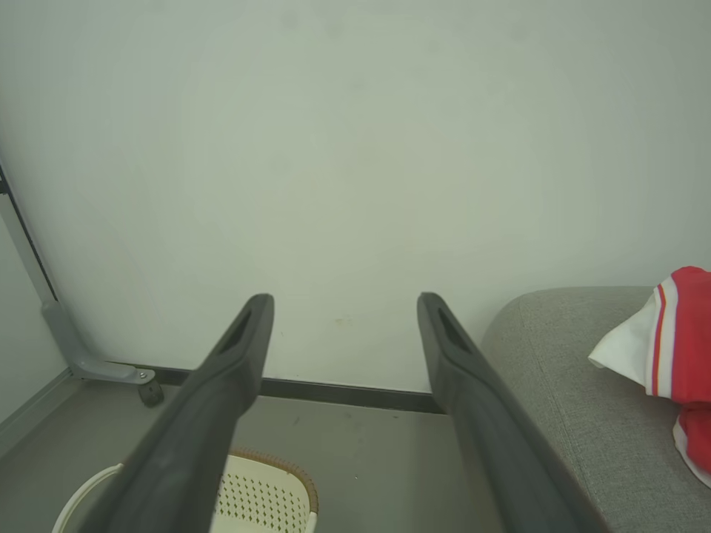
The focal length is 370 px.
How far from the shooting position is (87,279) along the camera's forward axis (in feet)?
2.513

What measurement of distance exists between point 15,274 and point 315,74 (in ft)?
2.336

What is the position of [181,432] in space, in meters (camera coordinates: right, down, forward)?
(-0.032, 0.031, 0.064)

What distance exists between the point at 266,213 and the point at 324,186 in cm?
11.4

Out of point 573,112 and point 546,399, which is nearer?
point 546,399

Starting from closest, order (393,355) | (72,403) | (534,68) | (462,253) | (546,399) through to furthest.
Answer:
1. (546,399)
2. (534,68)
3. (462,253)
4. (393,355)
5. (72,403)

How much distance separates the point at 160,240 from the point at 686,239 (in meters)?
0.859

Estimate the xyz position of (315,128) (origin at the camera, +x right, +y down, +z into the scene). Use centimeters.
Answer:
(-5.9, -20.2, 54.3)

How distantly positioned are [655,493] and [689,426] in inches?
2.13

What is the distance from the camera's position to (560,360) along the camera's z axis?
36.2 centimetres

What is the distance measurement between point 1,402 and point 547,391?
961 millimetres

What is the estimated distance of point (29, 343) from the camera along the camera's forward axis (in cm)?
73.2

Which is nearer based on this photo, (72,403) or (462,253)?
(462,253)

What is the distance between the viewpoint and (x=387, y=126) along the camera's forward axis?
522 millimetres

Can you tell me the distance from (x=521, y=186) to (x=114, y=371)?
0.909 m

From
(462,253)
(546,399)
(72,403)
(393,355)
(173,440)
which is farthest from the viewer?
(72,403)

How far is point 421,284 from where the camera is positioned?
2.006ft

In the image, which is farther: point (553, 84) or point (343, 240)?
point (343, 240)

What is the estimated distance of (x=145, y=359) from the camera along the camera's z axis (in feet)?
2.756

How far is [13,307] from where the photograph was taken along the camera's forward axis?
70.1 cm

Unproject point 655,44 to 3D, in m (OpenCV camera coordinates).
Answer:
(0.350, -0.260, 0.416)

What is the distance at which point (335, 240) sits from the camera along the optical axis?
613 millimetres

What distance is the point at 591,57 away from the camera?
43.6 cm
